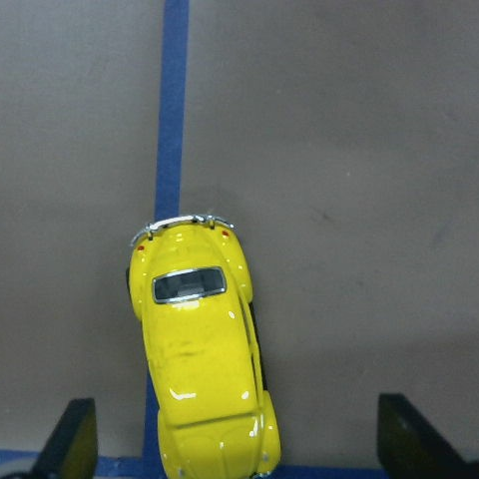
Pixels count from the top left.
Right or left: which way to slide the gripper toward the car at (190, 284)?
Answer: From what I can see, left.
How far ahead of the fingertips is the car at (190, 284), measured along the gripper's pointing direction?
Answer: About 0.011 metres.
